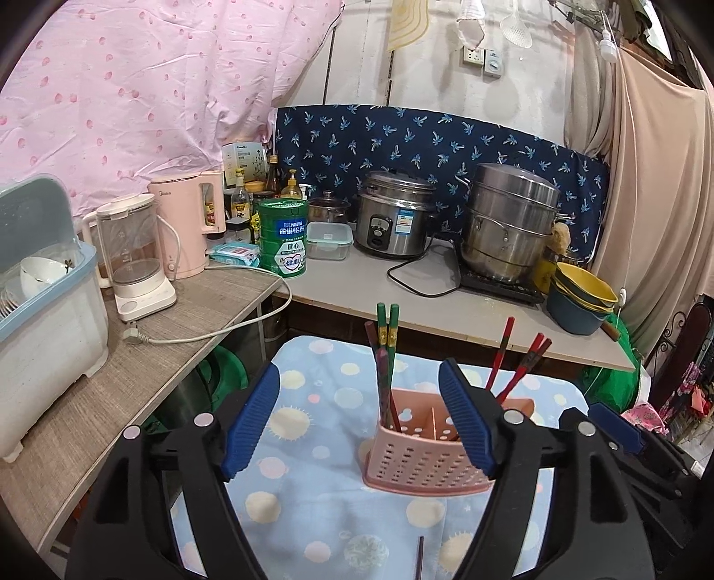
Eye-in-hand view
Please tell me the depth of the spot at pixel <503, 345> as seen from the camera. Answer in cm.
The depth is 25.7 centimetres.
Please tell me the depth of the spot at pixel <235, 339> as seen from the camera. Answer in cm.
The depth is 71.8 centimetres.
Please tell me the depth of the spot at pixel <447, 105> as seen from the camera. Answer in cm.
The depth is 91.3 centimetres.
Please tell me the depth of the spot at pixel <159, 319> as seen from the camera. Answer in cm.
The depth is 43.0 centimetres.
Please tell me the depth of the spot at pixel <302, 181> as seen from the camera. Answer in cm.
The depth is 115.4 centimetres.
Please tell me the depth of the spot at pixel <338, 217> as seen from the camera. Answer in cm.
The depth is 102.0 centimetres.
